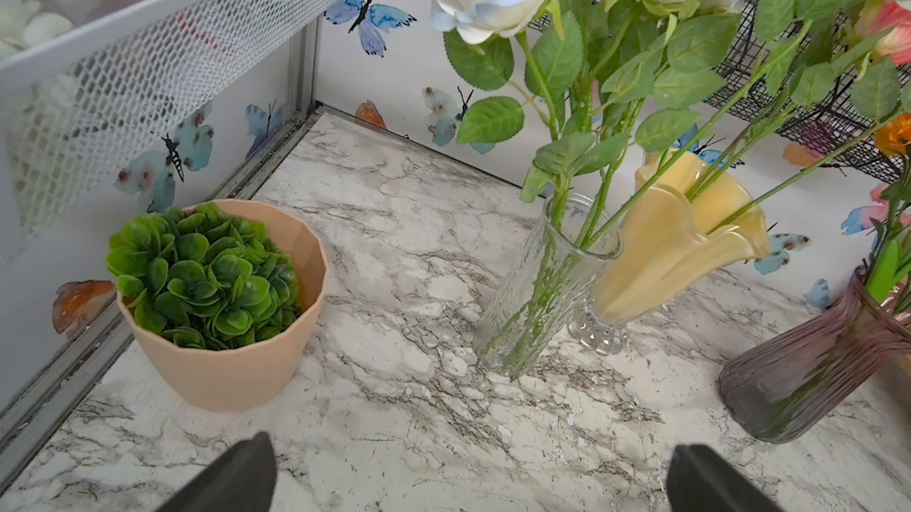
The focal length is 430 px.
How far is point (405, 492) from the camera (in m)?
0.361
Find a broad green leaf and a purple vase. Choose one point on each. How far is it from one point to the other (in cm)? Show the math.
Broad green leaf: pixel (491, 122), depth: about 30.3 cm
Purple vase: pixel (800, 373), depth: about 46.0 cm
Gap in the image plane: about 40.5 cm
Depth gap = 46.0 - 30.3 = 15.7 cm
Distance = sqrt(gap in the image plane^2 + depth gap^2) = sqrt(40.5^2 + 15.7^2) = 43.4 cm
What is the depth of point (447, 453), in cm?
39.3
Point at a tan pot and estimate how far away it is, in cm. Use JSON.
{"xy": [225, 381], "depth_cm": 30.7}
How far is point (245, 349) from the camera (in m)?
0.284
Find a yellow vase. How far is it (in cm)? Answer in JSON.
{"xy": [673, 249], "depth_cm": 40.1}
